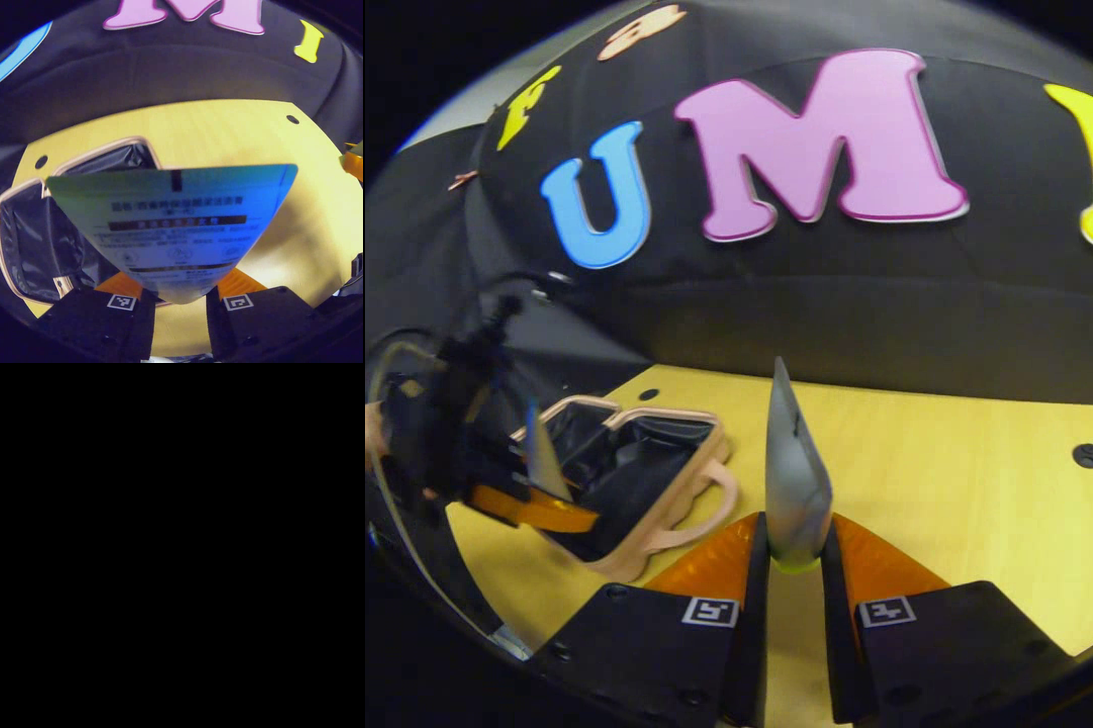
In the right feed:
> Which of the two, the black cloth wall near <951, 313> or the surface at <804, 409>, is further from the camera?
The surface at <804, 409>
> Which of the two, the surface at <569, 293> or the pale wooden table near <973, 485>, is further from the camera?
The surface at <569, 293>
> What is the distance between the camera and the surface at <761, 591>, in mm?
About 73 millimeters
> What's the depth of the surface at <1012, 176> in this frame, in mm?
About 200 millimeters
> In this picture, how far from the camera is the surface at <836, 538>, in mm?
About 105 millimeters
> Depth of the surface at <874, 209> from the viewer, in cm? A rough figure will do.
About 33 centimeters
